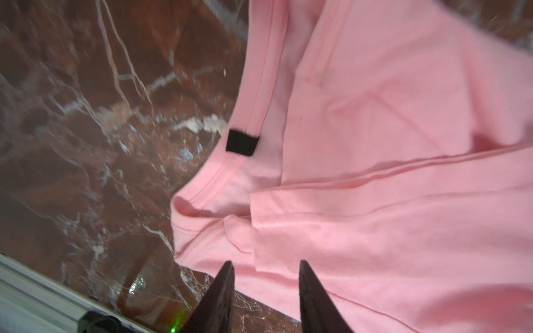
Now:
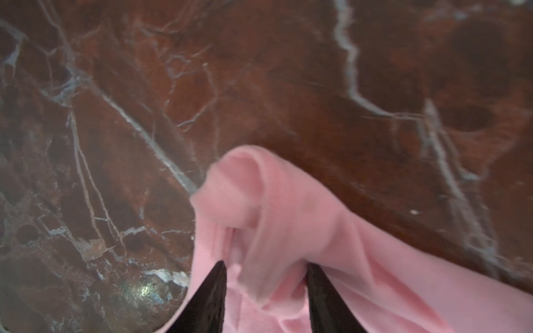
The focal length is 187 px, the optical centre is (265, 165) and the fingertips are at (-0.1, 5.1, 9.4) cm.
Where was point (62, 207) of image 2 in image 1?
[79, 74]
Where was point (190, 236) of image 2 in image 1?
[222, 71]
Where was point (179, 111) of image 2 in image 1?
out of view
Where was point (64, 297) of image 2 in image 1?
[80, 187]
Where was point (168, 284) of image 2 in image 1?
[198, 134]
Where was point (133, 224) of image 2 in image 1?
[161, 73]
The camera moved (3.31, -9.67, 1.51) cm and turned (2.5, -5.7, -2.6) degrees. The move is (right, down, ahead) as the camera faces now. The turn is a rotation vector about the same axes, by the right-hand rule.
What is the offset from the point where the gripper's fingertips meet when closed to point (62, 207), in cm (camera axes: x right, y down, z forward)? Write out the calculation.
Same point in image 1: (79, 74)
Lens distortion: small
With the camera's turn undone = (79, 74) rotated by (-2.5, 5.7, 2.6) degrees = (119, 84)
Parallax in y = 84 - 207 = -123 px
Pixels from centre = 84 - 165 = -81 px
Depth = (focal length * move down - pixels from centre * move ahead) / parallax = (187 * (-9.67) - (-81) * 1.51) / (-123) = (-1808.29 - (-122.31)) / (-123) = -1685.98 / (-123) = 13.7 cm
Right of the camera ≈ -15.0 cm
Down from the camera ≈ 2.9 cm
Offset = (right, down, depth) - fingertips = (-15.0, 2.9, 13.7) - (-0.1, 5.1, 9.4) = (-14.9, -2.2, 4.3) cm
If I closed now, would that point be between the fingertips? no
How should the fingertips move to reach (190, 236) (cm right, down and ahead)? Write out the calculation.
Same point in image 1: (222, 71)
Lens distortion: small
With the camera's turn undone = (222, 71) rotated by (-2.5, 5.7, 2.6) degrees = (246, 81)
Parallax in y = 81 - 236 = -155 px
Pixels from centre = 81 - 165 = -84 px
Depth = (focal length * move down - pixels from centre * move ahead) / parallax = (187 * (-9.67) - (-84) * 1.51) / (-155) = (-1808.29 - (-126.84)) / (-155) = -1681.45 / (-155) = 10.8 cm
Right of the camera ≈ -4.4 cm
Down from the camera ≈ 3.8 cm
Offset = (right, down, depth) - fingertips = (-4.4, 3.8, 10.8) - (-0.1, 5.1, 9.4) = (-4.3, -1.3, 1.4) cm
If I closed now, would that point be between the fingertips? no
